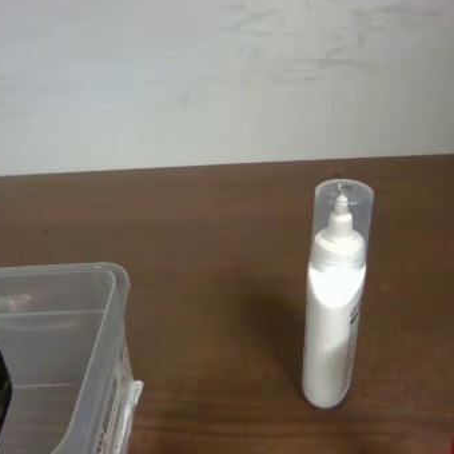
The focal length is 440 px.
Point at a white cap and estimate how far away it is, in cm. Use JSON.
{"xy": [339, 242], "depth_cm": 21.3}
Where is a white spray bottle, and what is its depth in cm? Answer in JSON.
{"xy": [342, 195], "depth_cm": 21.9}
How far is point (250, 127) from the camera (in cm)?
60.5
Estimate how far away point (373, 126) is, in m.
0.594
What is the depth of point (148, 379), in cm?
30.6
